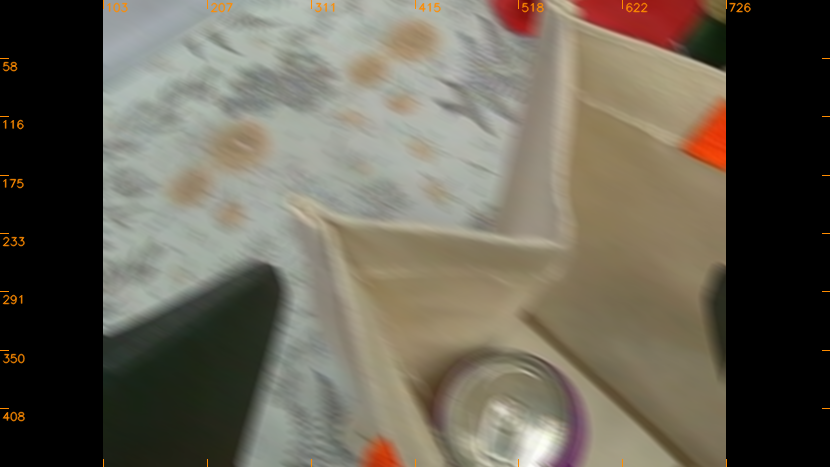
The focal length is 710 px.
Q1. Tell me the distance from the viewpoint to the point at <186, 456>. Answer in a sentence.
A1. The distance from the camera to the point at <186, 456> is 4.5 inches.

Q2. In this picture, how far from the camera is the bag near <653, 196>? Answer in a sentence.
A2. The camera depth at the bag near <653, 196> is 9.6 inches.

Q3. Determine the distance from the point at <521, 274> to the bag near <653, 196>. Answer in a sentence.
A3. A string stretched from the point at <521, 274> to the bag near <653, 196> would measure 3.0 inches.

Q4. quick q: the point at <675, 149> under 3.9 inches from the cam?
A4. No

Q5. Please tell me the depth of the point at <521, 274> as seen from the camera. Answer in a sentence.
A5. The estimated depth of the point at <521, 274> from the camera is 7.7 inches.

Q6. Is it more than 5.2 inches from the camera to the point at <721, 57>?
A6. Yes

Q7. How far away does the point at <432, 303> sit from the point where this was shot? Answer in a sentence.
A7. The z-distance from the camera to the point at <432, 303> is 8.8 inches.

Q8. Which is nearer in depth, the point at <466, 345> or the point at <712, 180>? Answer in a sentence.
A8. Out of the point at <466, 345> and the point at <712, 180>, closest to the camera is the point at <712, 180>.

